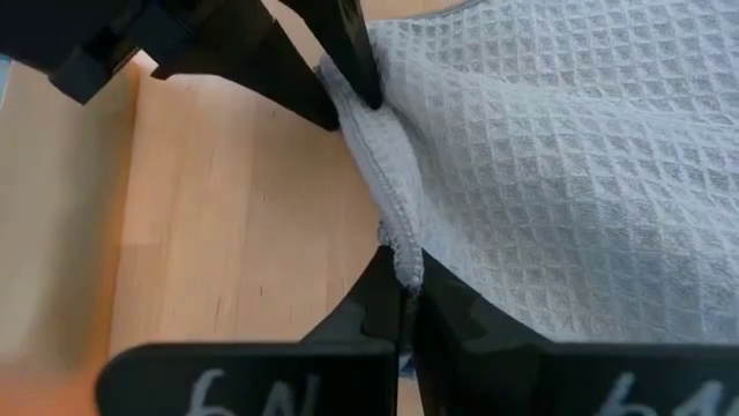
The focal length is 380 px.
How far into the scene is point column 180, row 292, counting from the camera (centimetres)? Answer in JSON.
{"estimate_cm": 19.6}
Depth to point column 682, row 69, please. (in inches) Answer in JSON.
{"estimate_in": 5.5}
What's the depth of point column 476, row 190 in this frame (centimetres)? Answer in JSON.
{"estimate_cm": 14.4}
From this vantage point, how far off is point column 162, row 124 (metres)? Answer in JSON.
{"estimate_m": 0.236}
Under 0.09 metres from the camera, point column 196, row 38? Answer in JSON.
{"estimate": false}
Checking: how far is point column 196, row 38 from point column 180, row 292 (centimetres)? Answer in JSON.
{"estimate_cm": 12.6}
